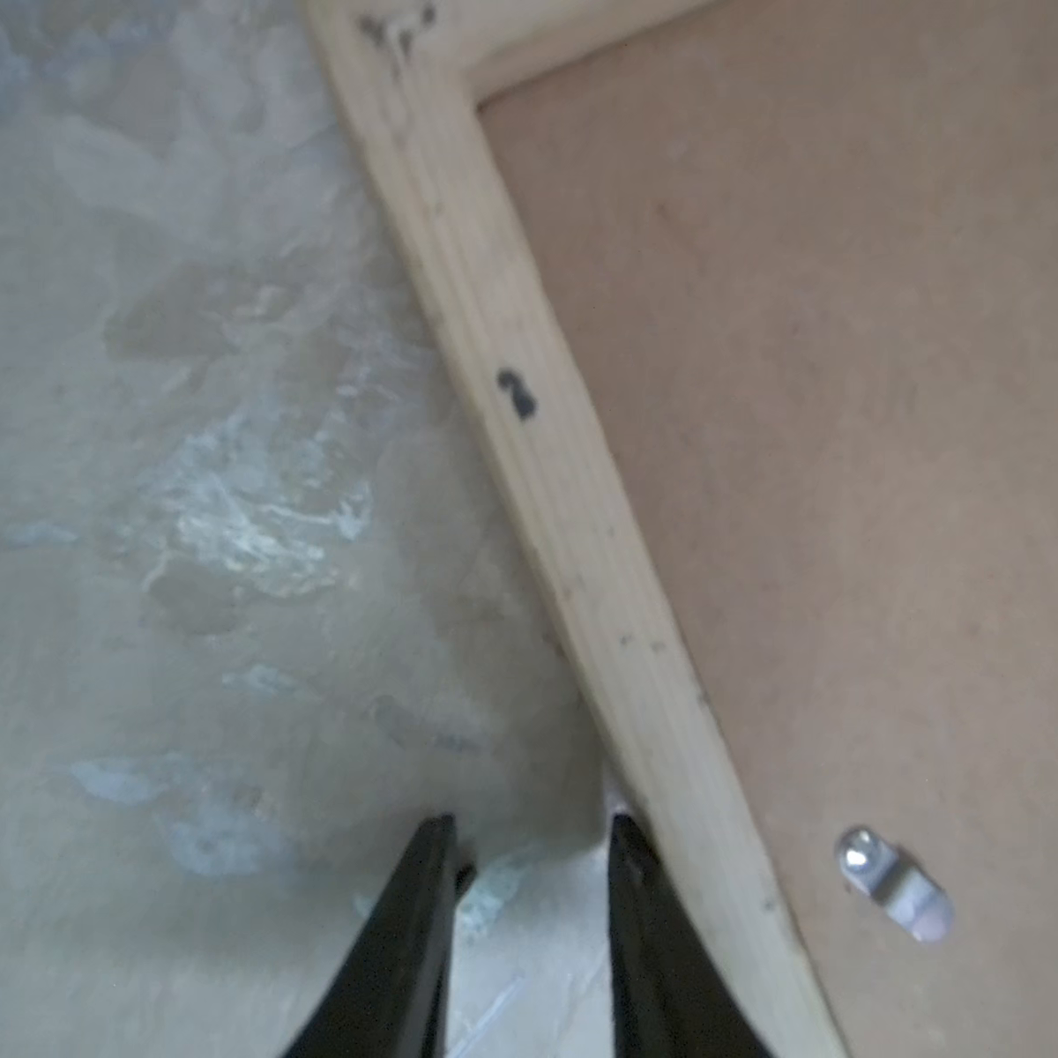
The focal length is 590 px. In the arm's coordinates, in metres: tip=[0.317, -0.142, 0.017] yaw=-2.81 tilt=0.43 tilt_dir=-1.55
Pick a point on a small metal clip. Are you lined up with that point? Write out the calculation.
Small metal clip: at (881, 872)
Where the gripper would land: (521, 830)
Gap right in the image ≈ 0.060 m
Gap up in the image ≈ -0.006 m
Image right, in the arm's axes = (cos(yaw), sin(yaw)) = (cos(-2.81), sin(-2.81)) = (-0.946, -0.326)
Image up, in the arm's axes = (-sin(yaw), cos(yaw)) = (0.326, -0.946)
Move = gap right * image right + gap up * image up = 0.060 * (-0.946, -0.326) + (-0.006) * (0.326, -0.946) = (-0.059, -0.014) m
Goal = tip + move = (0.317, -0.142) + (-0.059, -0.014) = (0.258, -0.156) m
Length of the move = sqrt((-0.059)^2 + (-0.014)^2) = 0.061 m
Lined up (within 0.02 m)? 0.061 >= 0.02, so no
